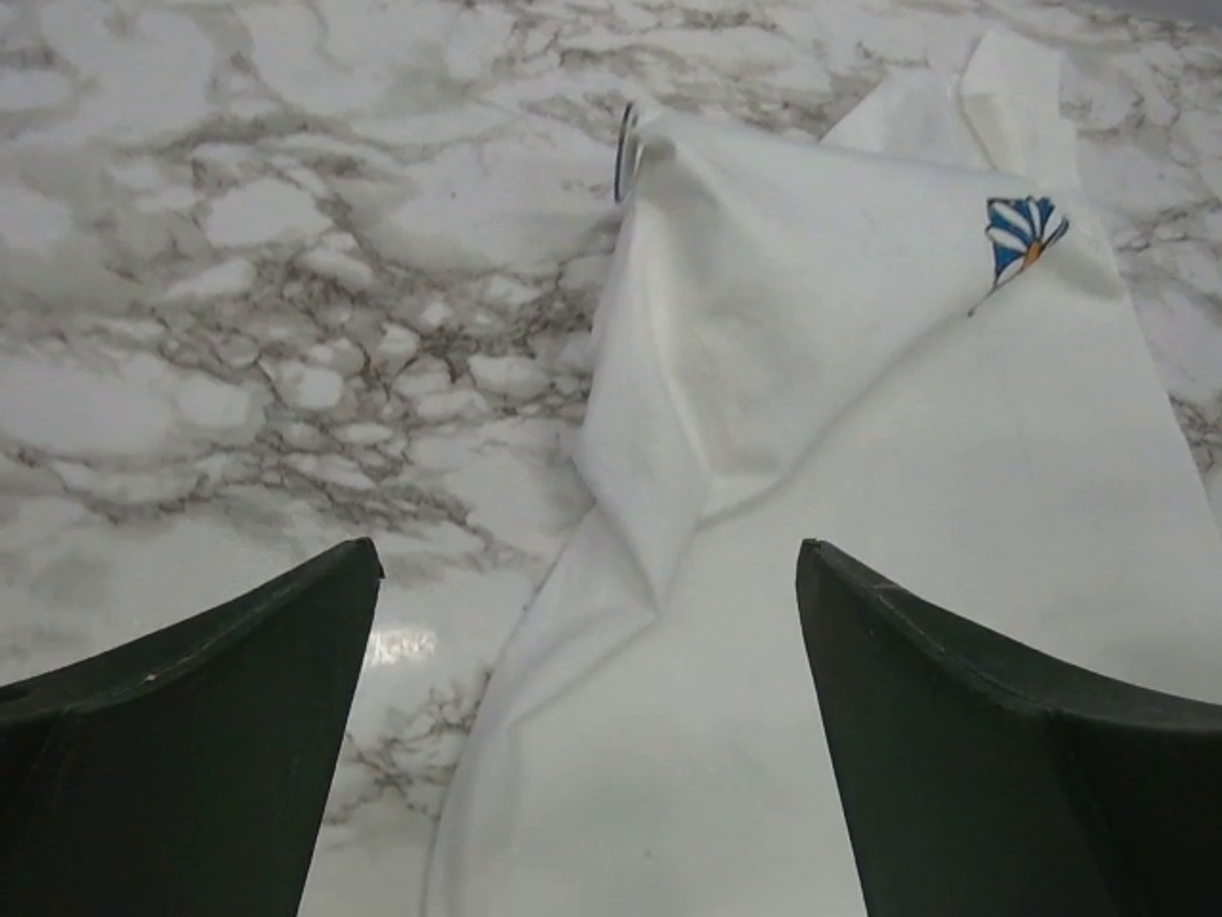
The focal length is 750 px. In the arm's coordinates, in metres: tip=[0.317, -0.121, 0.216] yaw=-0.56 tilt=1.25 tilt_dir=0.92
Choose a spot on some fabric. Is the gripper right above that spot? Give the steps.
Fabric: at (867, 335)
Where the gripper would land: (488, 667)
Error right in the image: about 0.162 m
Error up in the image: about 0.149 m
Image right, in the arm's axes = (cos(yaw), sin(yaw)) = (cos(-0.56), sin(-0.56)) = (0.847, -0.531)
Image up, in the arm's axes = (-sin(yaw), cos(yaw)) = (0.531, 0.847)
Move = error right * image right + error up * image up = 0.162 * (0.847, -0.531) + 0.149 * (0.531, 0.847) = (0.216, 0.040) m
Target = tip + move = (0.317, -0.121) + (0.216, 0.040) = (0.533, -0.081) m
Length of the move = sqrt(0.216^2 + 0.040^2) = 0.220 m
Lined up (within 0.02 m)? 0.220 >= 0.02, so no
